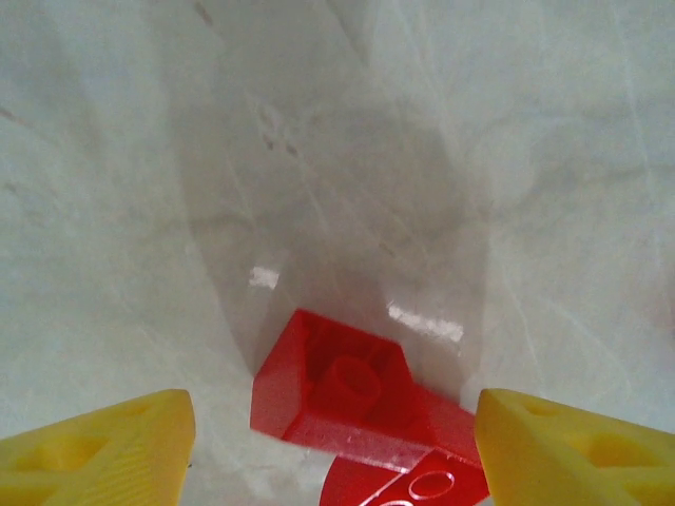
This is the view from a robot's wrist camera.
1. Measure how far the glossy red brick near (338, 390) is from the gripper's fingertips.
0.7 centimetres
